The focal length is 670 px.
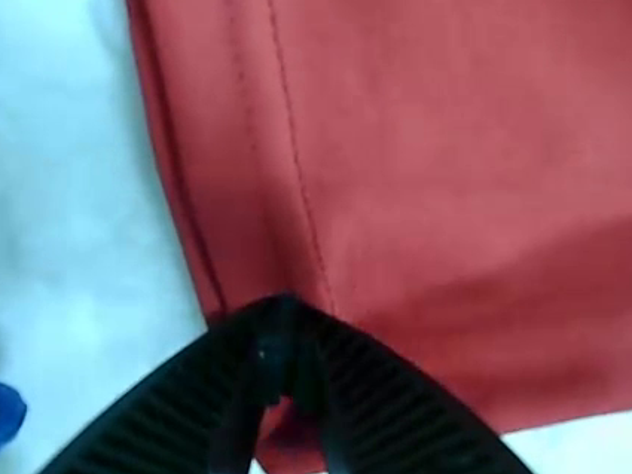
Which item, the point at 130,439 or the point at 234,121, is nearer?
the point at 130,439

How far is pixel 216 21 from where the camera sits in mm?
110

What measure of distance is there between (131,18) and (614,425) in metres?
0.12

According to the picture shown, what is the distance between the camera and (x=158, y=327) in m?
0.13

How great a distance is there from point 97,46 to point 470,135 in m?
0.07

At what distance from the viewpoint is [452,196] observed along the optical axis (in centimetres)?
13.0

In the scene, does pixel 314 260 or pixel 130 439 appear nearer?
pixel 130 439

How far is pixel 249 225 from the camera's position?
0.12 m

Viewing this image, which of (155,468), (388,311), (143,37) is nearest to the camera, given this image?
(155,468)

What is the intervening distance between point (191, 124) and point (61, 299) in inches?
1.61

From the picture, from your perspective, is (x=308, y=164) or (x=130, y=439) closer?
(x=130, y=439)

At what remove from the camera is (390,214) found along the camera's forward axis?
0.420 feet

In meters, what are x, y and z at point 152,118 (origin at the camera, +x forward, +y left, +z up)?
(0.111, 0.027, 0.020)

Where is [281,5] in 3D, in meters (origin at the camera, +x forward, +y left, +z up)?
(0.111, 0.006, 0.039)

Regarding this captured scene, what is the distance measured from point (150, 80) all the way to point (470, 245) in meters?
0.07

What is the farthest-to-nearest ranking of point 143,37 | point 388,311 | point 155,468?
point 388,311 > point 143,37 > point 155,468

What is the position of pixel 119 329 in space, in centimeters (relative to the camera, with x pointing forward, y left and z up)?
(12.7, 3.7, -1.7)

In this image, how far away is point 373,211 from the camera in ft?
0.42

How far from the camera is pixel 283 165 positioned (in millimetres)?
119

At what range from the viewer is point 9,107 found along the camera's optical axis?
11.0 cm

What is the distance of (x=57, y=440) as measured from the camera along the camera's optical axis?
0.14 metres

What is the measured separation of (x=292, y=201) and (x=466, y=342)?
0.160 feet

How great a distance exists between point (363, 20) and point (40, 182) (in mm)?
62
